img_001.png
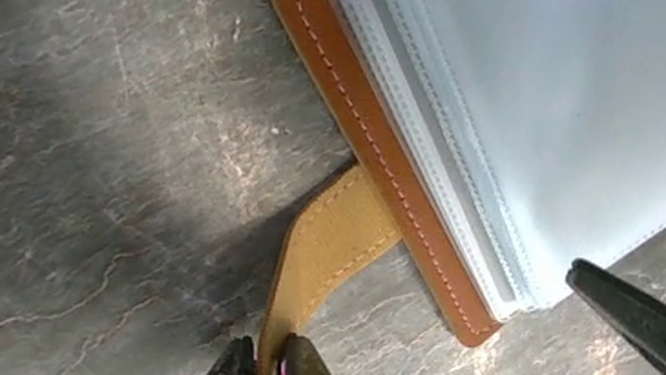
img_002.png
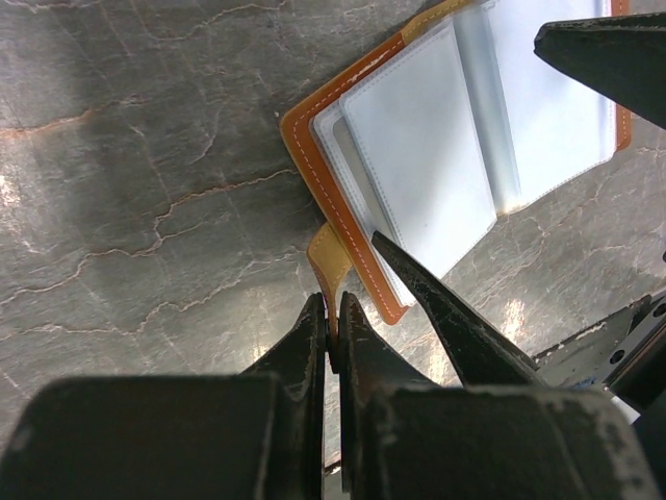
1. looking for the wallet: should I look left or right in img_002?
Right.
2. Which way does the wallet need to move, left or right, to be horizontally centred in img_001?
Left.
